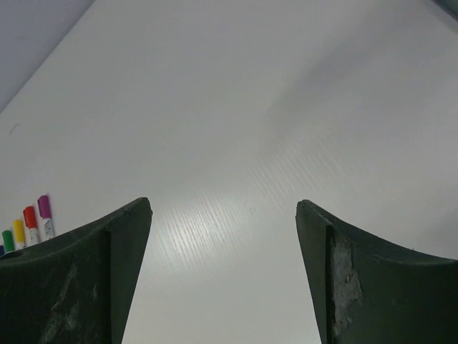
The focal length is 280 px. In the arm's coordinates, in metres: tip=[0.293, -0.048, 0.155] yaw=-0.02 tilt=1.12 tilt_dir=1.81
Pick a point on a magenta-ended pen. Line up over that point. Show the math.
Magenta-ended pen: at (44, 201)
Where the gripper would land: (300, 210)
Gap right in the image ≈ -0.421 m
Gap up in the image ≈ 0.019 m
Image right, in the arm's axes = (cos(yaw), sin(yaw)) = (cos(-0.02), sin(-0.02)) = (1.000, -0.020)
Image up, in the arm's axes = (-sin(yaw), cos(yaw)) = (0.020, 1.000)
Move = gap right × image right + gap up × image up = -0.421 × (1.000, -0.020) + 0.019 × (0.020, 1.000) = (-0.421, 0.027) m
New position = tip + move = (0.293, -0.048) + (-0.421, 0.027) = (-0.128, -0.021) m
Length of the move = √((-0.421)² + 0.027²) = 0.422 m
Lined up to begin with (within 0.02 m)? 0.422 ≥ 0.02, so no
